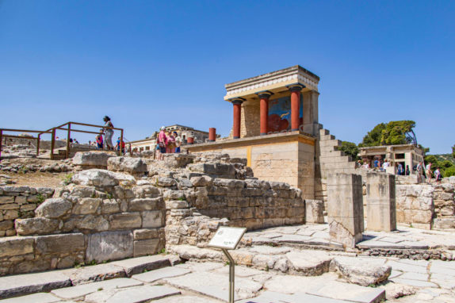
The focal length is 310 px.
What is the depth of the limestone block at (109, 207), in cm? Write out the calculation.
Endpoints: (101, 208), (119, 208)
Real size ~ 33.1 cm
Size in the image = 119 - 101 = 18 px
Distance = focal length * real size / size in the image = 310 * 33.1 / 18 = 570.1 cm
